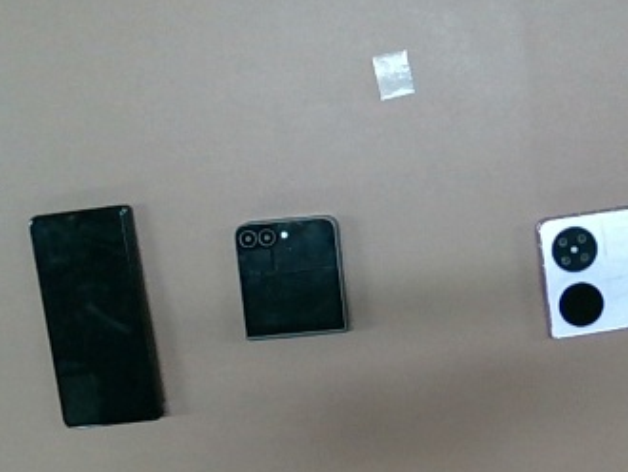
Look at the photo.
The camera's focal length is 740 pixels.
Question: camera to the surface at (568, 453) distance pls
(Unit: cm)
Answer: 52.3cm

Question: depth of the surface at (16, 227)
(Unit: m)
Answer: 0.563m

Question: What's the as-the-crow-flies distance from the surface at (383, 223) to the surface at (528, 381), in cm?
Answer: 15.6cm

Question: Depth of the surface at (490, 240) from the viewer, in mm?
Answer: 514mm

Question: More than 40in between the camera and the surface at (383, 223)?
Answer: no

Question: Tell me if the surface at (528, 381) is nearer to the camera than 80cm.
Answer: yes

